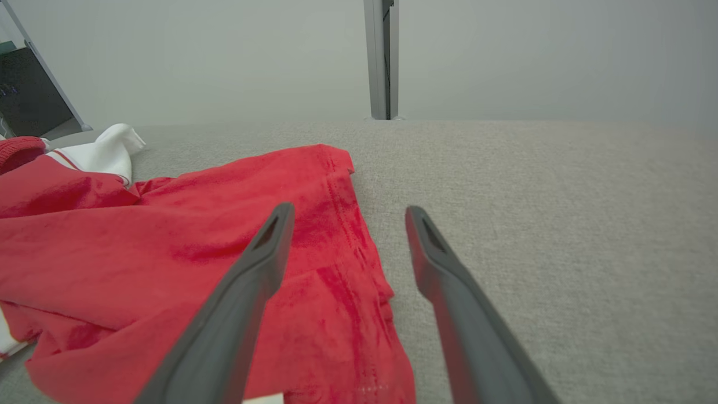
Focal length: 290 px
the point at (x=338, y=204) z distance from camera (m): 0.20
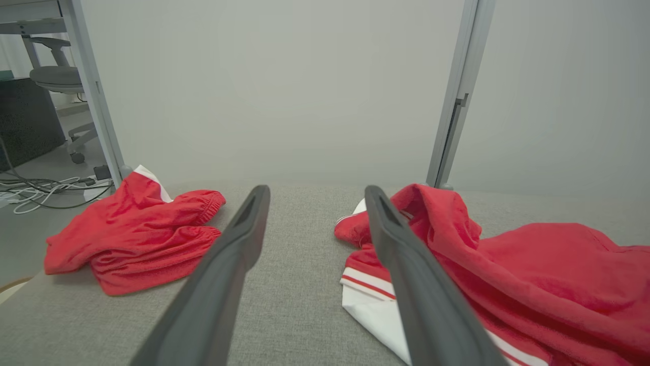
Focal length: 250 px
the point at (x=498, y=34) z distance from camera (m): 0.56
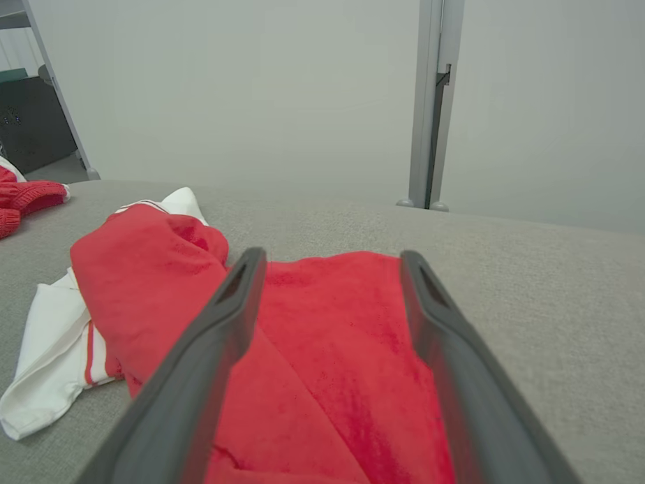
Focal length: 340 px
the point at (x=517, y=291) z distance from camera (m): 0.26
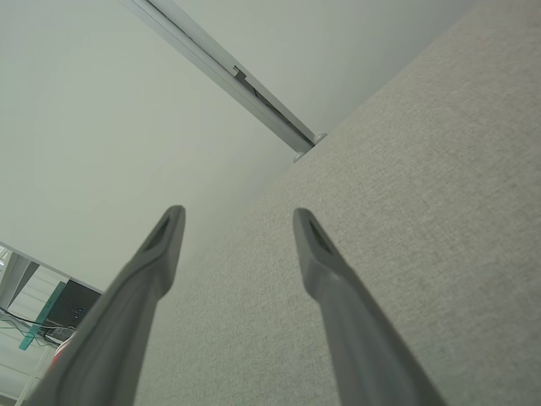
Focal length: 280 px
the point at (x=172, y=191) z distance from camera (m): 0.77
